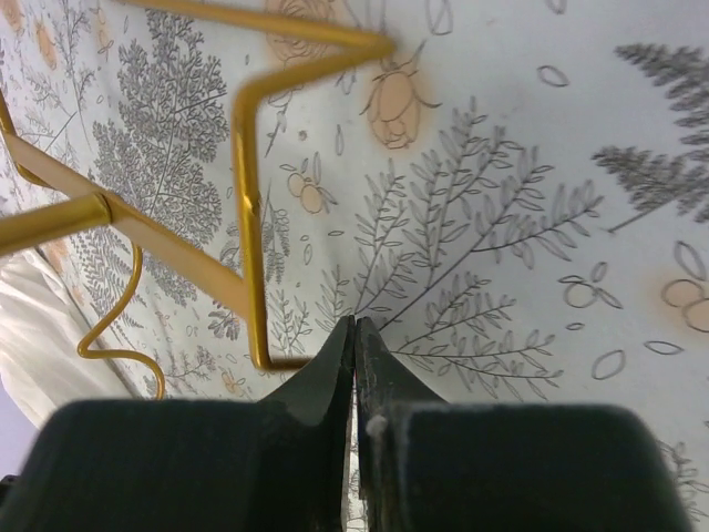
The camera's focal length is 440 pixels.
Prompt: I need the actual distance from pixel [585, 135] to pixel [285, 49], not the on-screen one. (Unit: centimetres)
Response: I get 8.7 centimetres.

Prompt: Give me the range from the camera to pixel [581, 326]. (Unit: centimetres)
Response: About 10.4 centimetres.

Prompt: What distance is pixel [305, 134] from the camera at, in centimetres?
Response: Roughly 13.6 centimetres.

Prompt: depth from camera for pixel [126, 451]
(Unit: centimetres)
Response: Approximately 3.2 centimetres.

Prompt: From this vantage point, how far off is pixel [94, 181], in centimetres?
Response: I'd estimate 25.4 centimetres.

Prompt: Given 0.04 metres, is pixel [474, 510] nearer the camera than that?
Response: yes

